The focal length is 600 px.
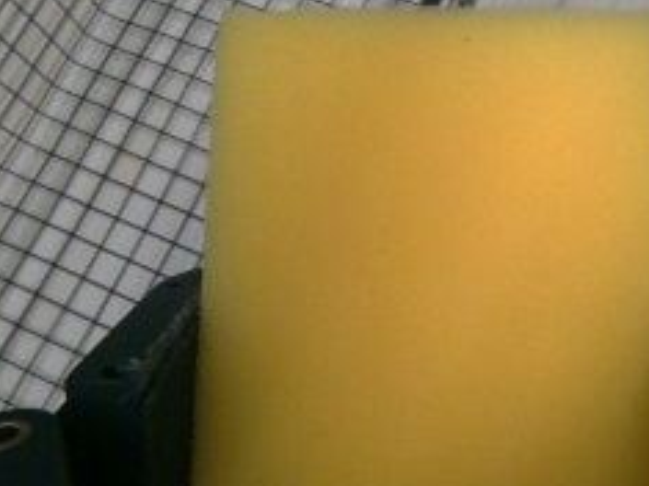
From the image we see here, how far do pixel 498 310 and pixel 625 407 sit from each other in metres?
0.020

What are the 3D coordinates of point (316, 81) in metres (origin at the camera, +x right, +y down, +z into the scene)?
(-0.001, -0.022, 0.083)

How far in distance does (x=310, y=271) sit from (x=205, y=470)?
0.095ft

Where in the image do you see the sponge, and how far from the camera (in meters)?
(448, 305), 0.076 meters

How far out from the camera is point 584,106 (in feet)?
0.260

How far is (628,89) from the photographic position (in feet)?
0.261

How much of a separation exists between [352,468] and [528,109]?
0.172ft

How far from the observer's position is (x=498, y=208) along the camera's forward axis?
0.077 meters

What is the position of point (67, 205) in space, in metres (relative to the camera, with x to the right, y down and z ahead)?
(-0.100, -0.014, 0.246)

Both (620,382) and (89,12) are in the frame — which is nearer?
(620,382)

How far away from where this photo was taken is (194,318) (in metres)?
0.083

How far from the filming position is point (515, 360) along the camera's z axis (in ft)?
0.242

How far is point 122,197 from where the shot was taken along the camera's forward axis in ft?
0.800

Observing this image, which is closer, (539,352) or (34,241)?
(539,352)

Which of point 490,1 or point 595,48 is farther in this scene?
point 490,1

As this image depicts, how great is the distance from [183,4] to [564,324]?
0.777 feet

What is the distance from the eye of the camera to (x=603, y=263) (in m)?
0.075

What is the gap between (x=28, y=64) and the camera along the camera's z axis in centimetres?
26.5
